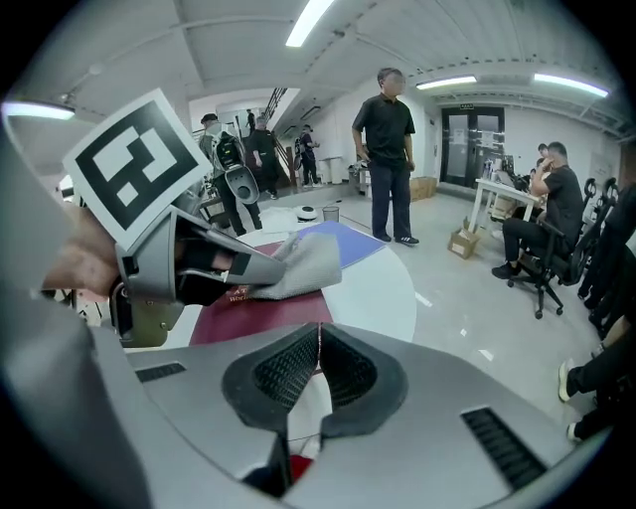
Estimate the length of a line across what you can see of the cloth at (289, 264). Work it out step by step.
Real size ≈ 6.5 cm
Edges: (284, 241), (297, 294)
Size in the image = √((297 − 284)² + (294 − 241)²) = 55 px
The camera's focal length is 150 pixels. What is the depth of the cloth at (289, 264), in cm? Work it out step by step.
Depth = focal length × real size ÷ size in the image = 150 × 6.5 ÷ 55 = 17.7 cm
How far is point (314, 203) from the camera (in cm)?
338.7
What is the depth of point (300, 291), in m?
0.16
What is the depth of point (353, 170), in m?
3.11
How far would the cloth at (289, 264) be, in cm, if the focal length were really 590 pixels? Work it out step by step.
Depth = focal length × real size ÷ size in the image = 590 × 6.5 ÷ 55 = 69.7 cm
